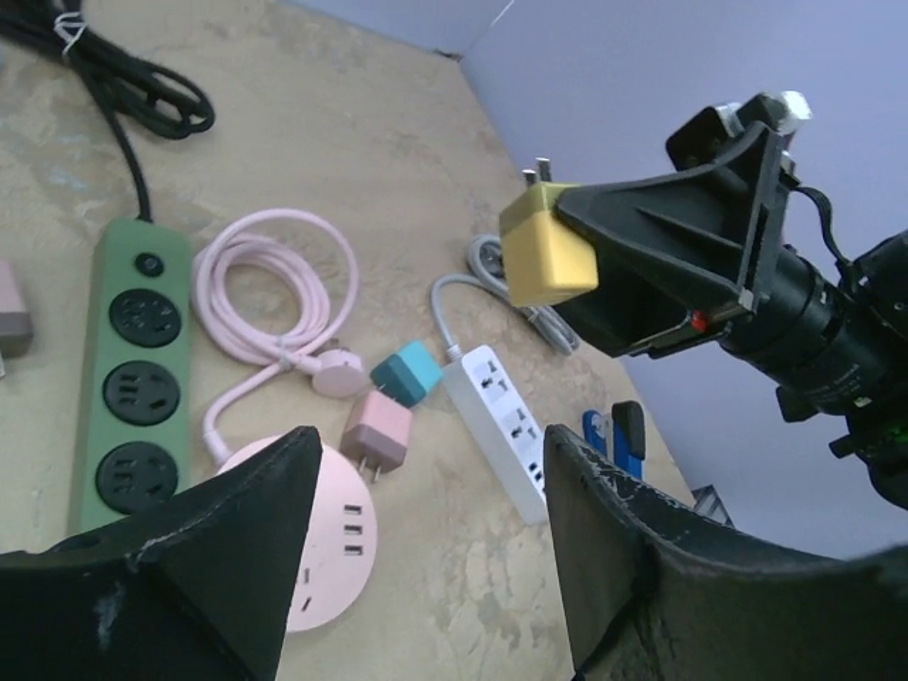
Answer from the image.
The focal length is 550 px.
To pass between the round pink socket and the yellow plug without going around either, which side of the yellow plug should the fingers skim past, right or left?
[1] left [2] right
Answer:
[1] left
Project the centers of the round pink socket and the green power strip onto the image's horizontal axis. Which end of the resulting interval, right or left, comes from the round pink socket?
[1] right [2] left
Answer:
[1] right
If the photo is flipped horizontally, on which side of the yellow plug would the green power strip appear: left or right?
[1] left [2] right
Answer:
[2] right
Relative to the yellow plug, does the round pink socket belong to the foreground or the background of the shot?
[1] the foreground [2] the background
Answer:
[2] the background
If you slide a card upward over the picture from the bottom, which of the round pink socket or the yellow plug disappears later?
[1] the round pink socket [2] the yellow plug
Answer:
[2] the yellow plug
Which statement about distance from the camera is true: the round pink socket is nearer or the yellow plug is nearer?
[1] the yellow plug is nearer [2] the round pink socket is nearer
Answer:
[1] the yellow plug is nearer
